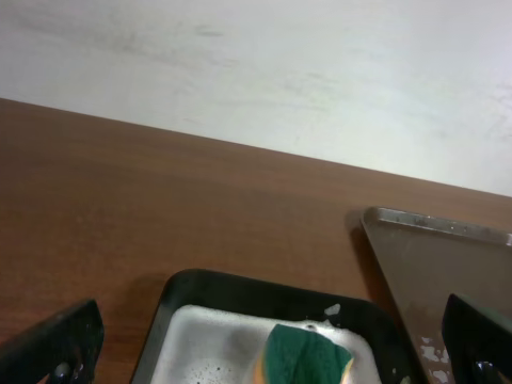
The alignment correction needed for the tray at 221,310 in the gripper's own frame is 46 mm to the left and 149 mm down.
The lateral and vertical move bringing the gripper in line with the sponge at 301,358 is 18 mm to the right and 138 mm down.
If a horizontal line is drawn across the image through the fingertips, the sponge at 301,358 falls below it.
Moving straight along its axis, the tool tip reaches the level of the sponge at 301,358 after 95 mm.
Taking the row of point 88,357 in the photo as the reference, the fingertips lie above it.
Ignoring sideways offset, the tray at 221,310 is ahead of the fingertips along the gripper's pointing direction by 150 mm.
